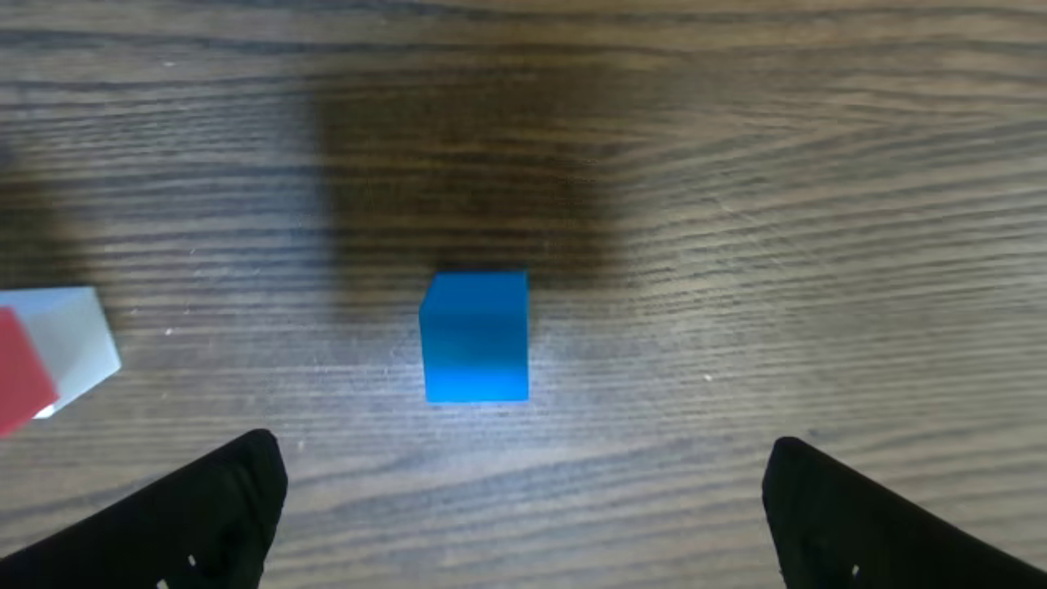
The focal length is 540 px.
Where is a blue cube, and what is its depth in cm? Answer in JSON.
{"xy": [476, 334], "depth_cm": 12.6}
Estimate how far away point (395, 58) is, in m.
0.129
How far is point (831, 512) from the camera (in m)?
0.079
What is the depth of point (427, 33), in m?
0.127
